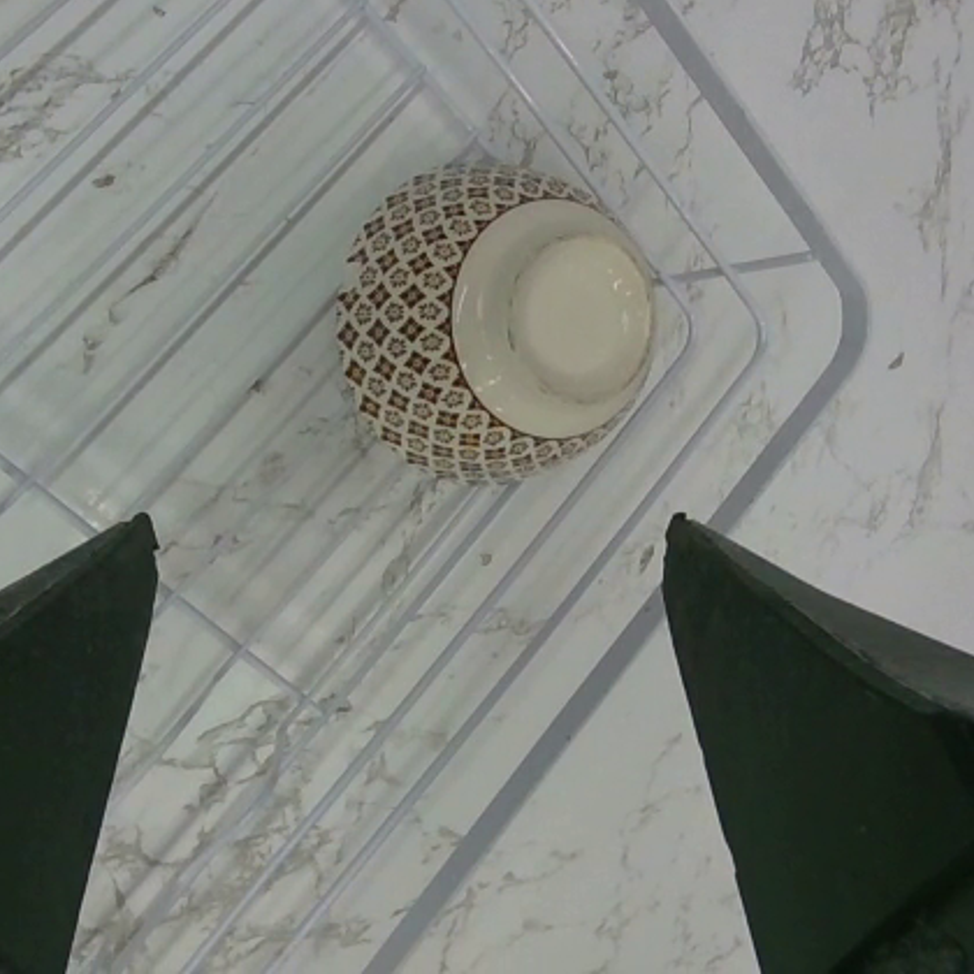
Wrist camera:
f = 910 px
**Which is closer to the gripper's jaws: the dish rack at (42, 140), or the brown-and-cream patterned bowl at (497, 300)?
A. the dish rack
B. the brown-and-cream patterned bowl**
B. the brown-and-cream patterned bowl

